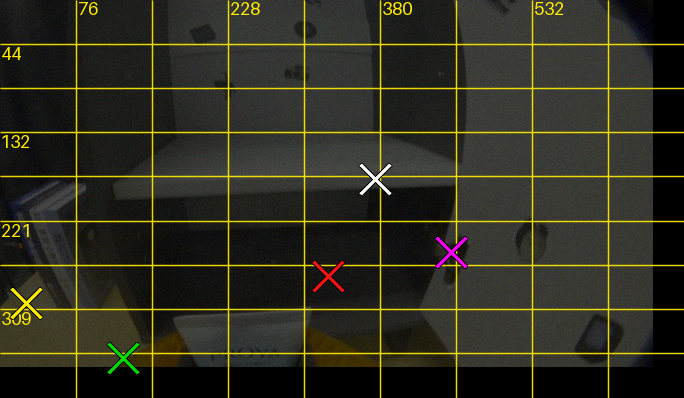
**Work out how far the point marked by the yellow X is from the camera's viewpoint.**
35.5 cm

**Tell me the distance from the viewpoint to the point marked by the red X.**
39.9 cm

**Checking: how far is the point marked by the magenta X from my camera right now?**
29.2 cm

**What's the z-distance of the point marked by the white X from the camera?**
26.0 cm

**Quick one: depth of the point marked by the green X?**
30.2 cm

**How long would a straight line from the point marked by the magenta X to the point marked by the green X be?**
46.7 cm

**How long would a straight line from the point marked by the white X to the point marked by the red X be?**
20.6 cm

